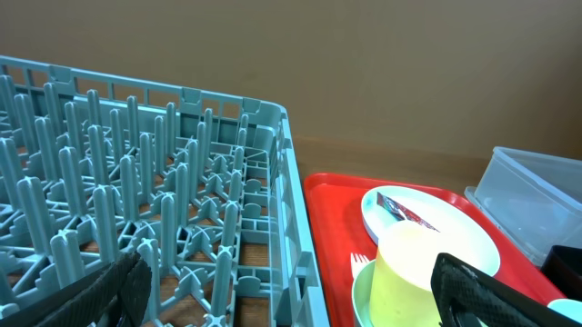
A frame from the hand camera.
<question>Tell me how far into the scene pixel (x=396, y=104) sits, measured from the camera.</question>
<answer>About 0.646m</answer>
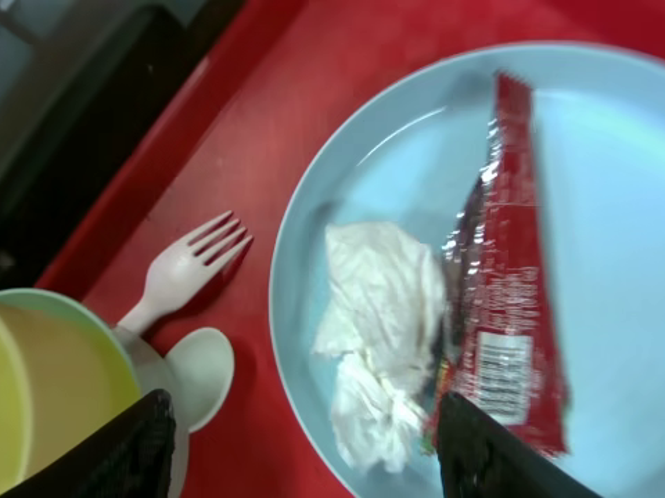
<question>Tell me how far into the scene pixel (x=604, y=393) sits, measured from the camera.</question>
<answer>About 0.167m</answer>
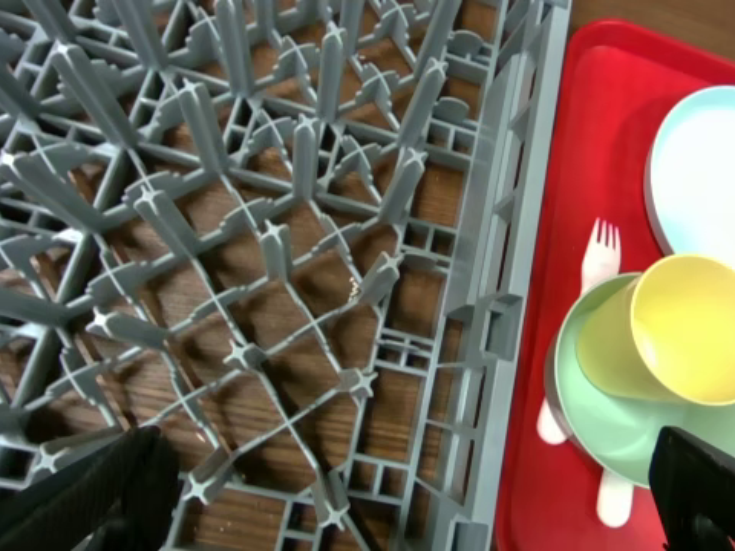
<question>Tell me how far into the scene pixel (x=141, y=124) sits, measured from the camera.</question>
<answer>About 0.303m</answer>
